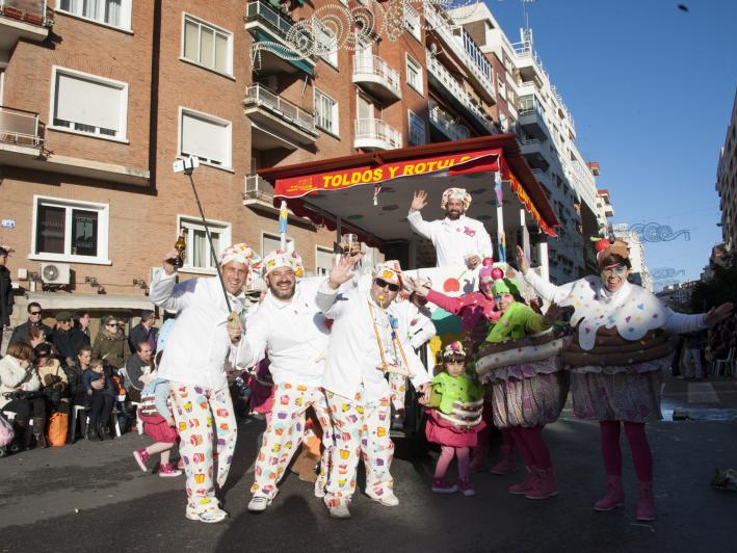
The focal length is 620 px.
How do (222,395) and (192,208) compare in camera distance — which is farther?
(192,208)

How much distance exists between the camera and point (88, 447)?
27.7 ft

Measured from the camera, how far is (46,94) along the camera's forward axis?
1657cm

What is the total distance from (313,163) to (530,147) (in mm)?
45895

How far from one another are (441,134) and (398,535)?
3226cm

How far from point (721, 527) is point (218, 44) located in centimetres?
2119

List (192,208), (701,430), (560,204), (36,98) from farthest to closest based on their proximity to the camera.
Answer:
(560,204) > (192,208) > (36,98) > (701,430)

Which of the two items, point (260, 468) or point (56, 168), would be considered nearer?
point (260, 468)

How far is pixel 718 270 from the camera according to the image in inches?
1647

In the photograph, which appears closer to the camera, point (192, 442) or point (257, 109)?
point (192, 442)

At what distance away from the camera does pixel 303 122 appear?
23.9 metres

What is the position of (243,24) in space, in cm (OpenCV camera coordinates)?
(-453, -916, 2228)

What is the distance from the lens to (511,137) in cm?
781

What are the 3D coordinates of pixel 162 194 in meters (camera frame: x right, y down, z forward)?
(-6.41, -2.54, 19.05)

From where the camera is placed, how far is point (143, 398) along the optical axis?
6657 millimetres

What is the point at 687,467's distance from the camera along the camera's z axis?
6.15m

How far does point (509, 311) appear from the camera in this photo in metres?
5.16

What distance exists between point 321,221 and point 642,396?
6890 mm

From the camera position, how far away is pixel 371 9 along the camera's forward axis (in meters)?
29.8

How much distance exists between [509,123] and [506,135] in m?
43.2

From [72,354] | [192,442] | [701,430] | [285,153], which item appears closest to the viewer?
[192,442]

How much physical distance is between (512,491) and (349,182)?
4862mm

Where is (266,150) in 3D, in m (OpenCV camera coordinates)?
(-4.06, -5.04, 24.48)
